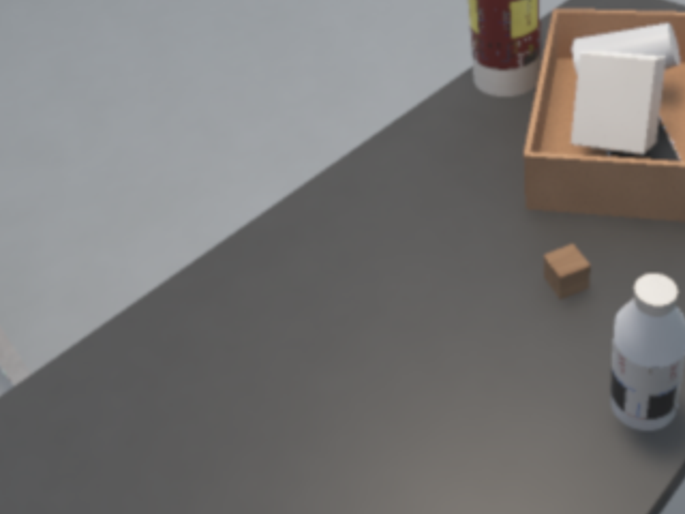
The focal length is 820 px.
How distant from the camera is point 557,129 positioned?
0.946 metres

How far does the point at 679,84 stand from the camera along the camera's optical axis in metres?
0.968

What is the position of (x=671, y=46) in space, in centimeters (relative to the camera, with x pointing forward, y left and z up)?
(87.7, -37.4, 23.9)

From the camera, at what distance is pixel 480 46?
38.54 inches

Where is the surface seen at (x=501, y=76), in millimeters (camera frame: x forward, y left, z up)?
(992, -199, 226)

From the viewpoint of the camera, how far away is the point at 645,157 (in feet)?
2.868

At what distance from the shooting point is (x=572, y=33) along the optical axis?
1015 mm

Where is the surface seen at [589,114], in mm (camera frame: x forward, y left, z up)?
(825, -259, 148)

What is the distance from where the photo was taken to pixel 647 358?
0.602 meters

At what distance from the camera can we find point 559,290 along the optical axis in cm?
76.5

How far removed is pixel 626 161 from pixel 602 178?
3.3cm

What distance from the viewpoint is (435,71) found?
2.695 m

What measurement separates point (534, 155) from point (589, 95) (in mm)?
91

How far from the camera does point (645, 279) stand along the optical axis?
59.4 centimetres
